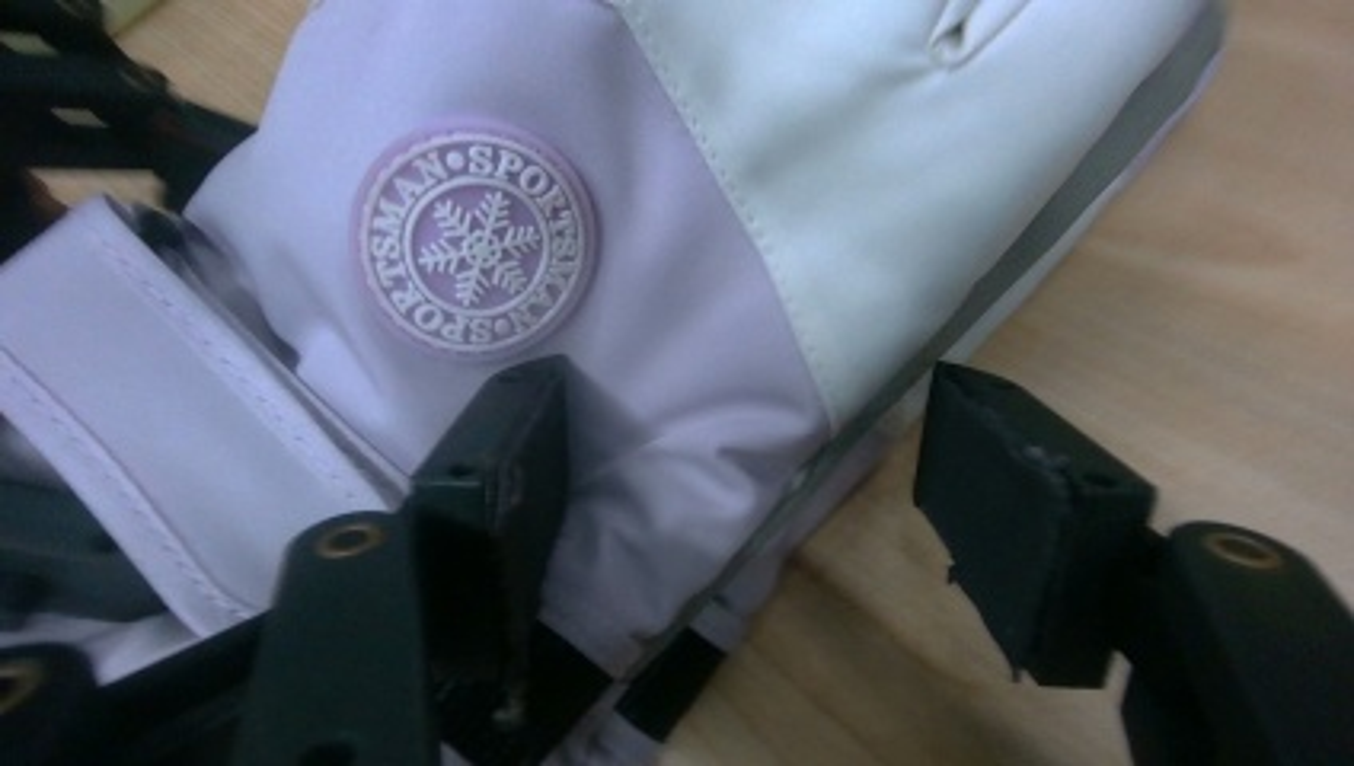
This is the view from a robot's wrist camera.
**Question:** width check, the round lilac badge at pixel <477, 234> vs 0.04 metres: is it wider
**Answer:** No.

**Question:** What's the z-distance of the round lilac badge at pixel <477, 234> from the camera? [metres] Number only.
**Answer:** 0.085

